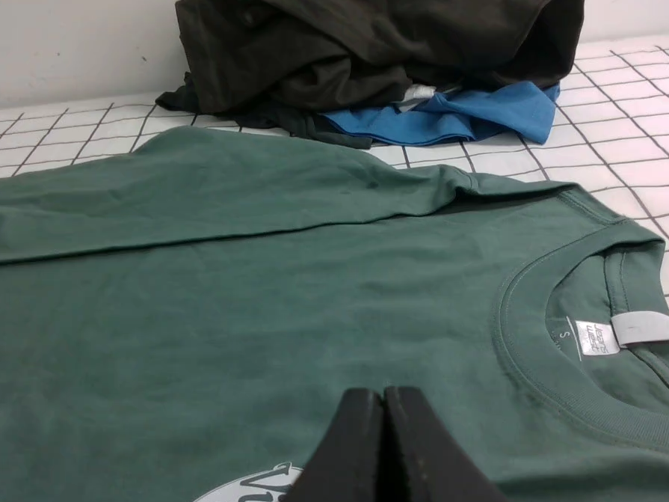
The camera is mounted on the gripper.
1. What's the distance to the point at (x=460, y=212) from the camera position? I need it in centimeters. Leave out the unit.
46.4
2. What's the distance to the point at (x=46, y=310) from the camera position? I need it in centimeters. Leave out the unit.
40.3
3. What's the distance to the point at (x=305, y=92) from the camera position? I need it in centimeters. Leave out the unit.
56.8
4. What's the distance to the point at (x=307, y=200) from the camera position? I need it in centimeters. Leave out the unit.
49.5
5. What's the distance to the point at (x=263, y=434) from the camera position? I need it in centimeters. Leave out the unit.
31.0
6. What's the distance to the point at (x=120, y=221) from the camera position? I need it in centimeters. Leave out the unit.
48.2
